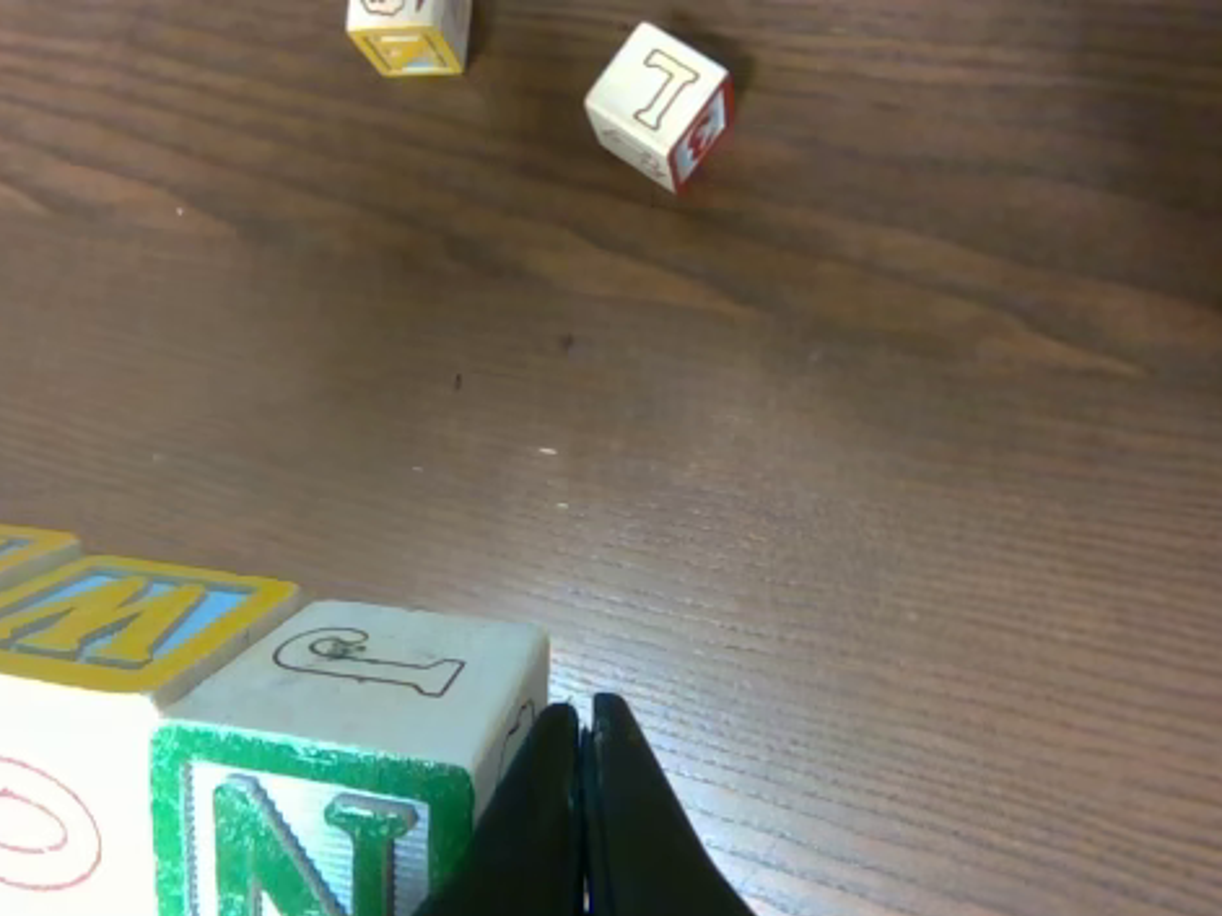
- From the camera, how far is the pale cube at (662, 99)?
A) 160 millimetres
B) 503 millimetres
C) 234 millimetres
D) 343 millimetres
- C
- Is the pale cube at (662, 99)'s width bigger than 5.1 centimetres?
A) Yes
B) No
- B
